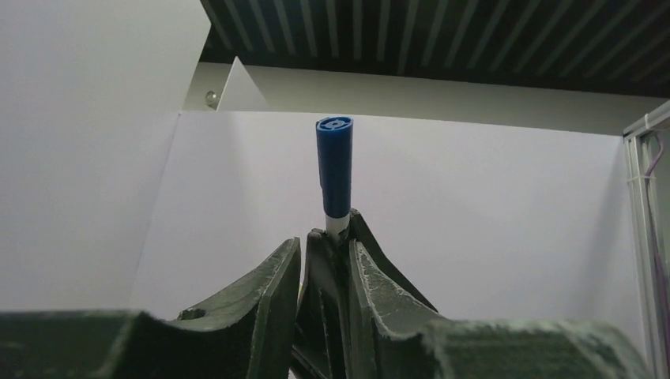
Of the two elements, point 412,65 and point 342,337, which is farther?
point 412,65

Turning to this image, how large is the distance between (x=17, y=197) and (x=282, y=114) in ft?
1.61

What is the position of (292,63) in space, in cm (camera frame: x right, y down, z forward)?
(-32.2, -87.2, 229.0)

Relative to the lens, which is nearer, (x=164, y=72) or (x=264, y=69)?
(x=164, y=72)

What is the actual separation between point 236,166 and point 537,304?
68.3 centimetres

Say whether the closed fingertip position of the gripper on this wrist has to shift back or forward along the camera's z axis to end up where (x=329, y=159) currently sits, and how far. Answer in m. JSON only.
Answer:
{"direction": "back", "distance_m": 0.035}

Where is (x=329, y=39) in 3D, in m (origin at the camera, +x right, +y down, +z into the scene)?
(-0.064, -0.929, 2.047)

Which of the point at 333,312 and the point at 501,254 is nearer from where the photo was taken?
the point at 333,312

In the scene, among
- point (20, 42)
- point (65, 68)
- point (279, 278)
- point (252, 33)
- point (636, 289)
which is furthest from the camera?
point (252, 33)

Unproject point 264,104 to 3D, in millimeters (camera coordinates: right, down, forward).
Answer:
(-275, -317, 1224)

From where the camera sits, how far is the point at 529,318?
633mm

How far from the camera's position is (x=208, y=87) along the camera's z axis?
7.199 feet

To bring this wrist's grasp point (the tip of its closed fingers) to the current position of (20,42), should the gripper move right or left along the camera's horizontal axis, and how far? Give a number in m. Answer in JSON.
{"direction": "left", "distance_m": 0.411}

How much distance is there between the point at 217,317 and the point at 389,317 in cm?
3.6

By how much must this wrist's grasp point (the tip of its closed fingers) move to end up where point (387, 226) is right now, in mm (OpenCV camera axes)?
(106, 46, 559)

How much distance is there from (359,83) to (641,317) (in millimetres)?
1939

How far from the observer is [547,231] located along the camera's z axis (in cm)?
66.8

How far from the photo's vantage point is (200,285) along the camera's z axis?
2.363 ft

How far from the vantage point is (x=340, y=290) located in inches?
5.64

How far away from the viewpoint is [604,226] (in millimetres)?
657

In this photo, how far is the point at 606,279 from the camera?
2.083 feet

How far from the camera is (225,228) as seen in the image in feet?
2.44

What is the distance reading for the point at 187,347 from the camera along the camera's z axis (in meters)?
0.04

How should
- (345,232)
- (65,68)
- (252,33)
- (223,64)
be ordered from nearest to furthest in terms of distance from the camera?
(345,232), (65,68), (252,33), (223,64)

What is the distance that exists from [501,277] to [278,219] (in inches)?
18.40

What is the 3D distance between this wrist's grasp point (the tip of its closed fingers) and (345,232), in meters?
0.02

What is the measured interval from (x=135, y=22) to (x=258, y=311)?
75.1cm
